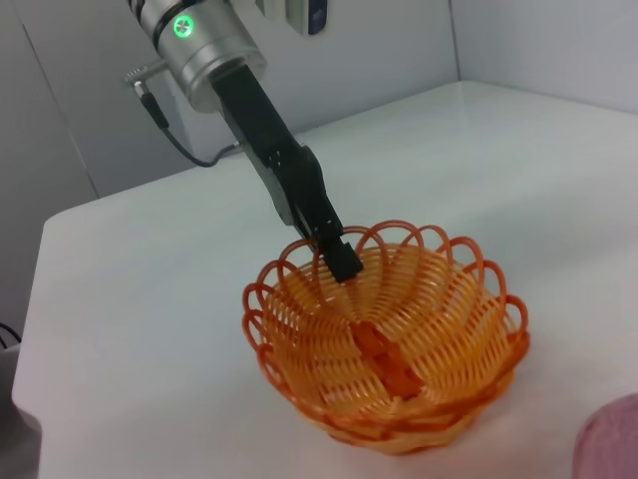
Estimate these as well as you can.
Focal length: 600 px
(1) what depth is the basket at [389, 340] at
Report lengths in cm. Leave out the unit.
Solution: 34.4
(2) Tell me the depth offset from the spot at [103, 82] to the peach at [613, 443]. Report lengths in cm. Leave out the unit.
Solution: -86.0
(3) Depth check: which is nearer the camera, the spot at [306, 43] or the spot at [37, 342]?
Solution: spot at [37, 342]
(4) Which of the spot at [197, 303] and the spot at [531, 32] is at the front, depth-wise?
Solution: spot at [197, 303]
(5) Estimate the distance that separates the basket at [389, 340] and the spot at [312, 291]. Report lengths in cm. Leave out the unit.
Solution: 5.5
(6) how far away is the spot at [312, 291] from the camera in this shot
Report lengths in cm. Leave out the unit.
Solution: 36.4
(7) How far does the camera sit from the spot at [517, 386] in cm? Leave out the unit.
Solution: 30.3
